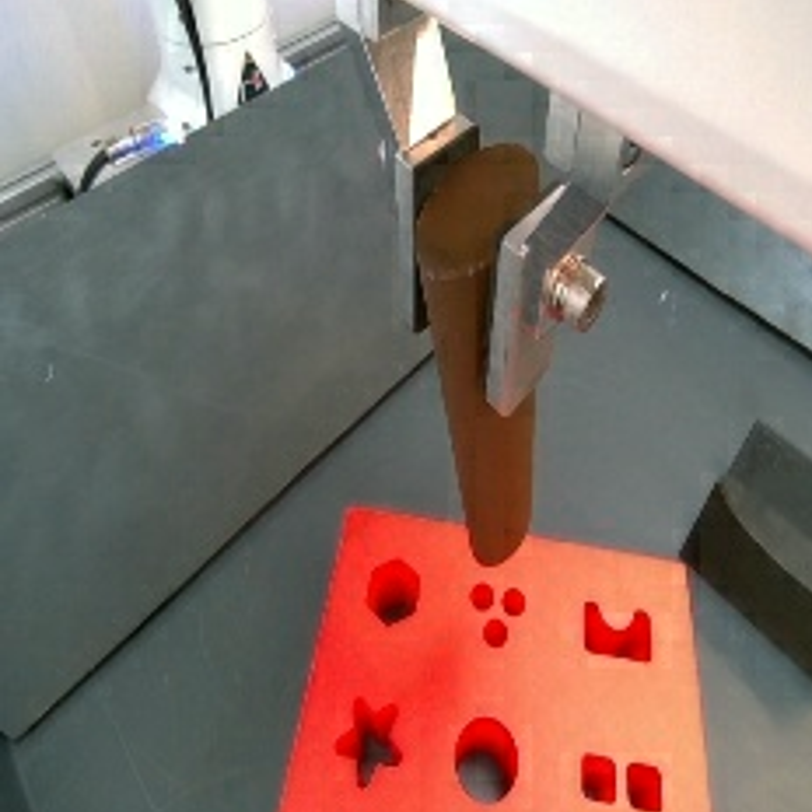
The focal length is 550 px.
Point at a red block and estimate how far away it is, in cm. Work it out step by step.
Pixel: (554, 684)
Edges: (306, 700), (698, 700)
Size in pixels = 698 - 306 = 392 px
True size ≈ 22.8 cm
Depth = focal length * true size / size in pixels = 550 * 22.8 / 392 = 32.0 cm
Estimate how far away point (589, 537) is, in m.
0.425
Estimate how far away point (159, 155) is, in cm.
38.2
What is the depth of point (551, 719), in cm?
31.3
